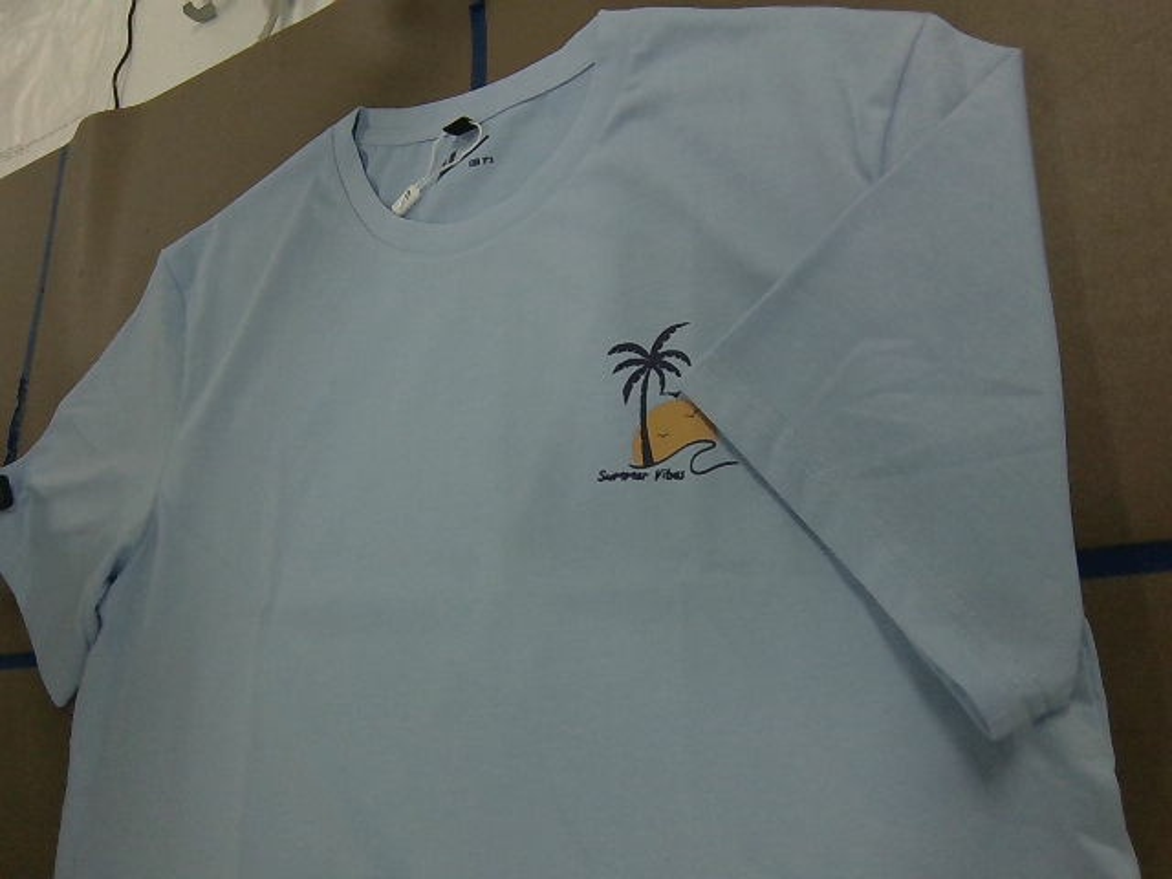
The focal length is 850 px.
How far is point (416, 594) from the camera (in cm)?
39.7
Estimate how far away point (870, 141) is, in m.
0.349
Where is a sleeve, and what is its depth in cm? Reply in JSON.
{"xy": [885, 385], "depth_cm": 31.9}
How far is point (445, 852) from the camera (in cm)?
35.6
